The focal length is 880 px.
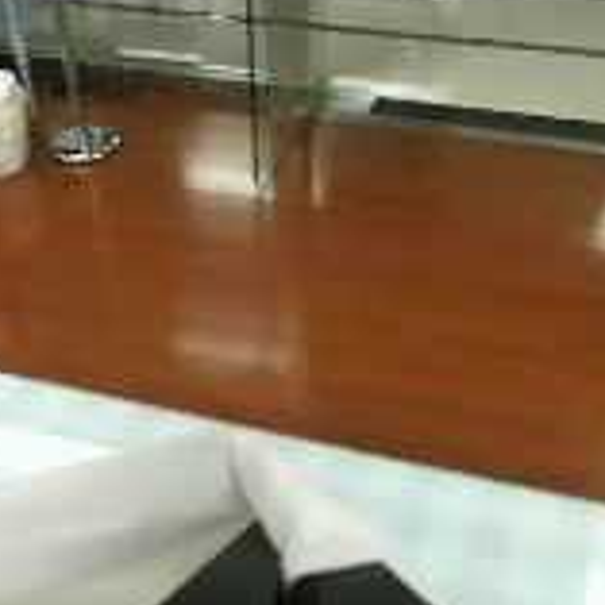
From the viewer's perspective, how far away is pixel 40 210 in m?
1.327

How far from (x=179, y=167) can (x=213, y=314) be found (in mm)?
371

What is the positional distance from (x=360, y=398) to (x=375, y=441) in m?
0.065

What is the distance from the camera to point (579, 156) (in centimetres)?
140.7

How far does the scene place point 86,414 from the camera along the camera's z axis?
98.0 centimetres

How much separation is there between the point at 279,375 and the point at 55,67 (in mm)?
836

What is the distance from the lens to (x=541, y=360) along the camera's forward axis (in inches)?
41.24

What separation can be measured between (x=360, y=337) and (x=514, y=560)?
358mm

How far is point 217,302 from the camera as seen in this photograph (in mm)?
1147

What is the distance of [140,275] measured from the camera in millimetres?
1196

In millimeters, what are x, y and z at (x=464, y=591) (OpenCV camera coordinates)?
(147, 263, 792)

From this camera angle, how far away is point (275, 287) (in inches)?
46.02

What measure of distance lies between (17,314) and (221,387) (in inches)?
12.18

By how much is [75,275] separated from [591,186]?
2.501 feet

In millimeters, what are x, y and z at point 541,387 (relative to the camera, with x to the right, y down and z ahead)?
(273, 97, 1011)

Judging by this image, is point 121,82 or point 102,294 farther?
point 121,82

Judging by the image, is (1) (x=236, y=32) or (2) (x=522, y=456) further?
(1) (x=236, y=32)

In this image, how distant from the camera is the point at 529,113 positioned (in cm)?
145.3

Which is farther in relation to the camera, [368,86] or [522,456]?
[368,86]

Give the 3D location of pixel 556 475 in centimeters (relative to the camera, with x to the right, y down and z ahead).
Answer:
(26.3, 17.9, 90.9)

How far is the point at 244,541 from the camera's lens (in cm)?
16.9
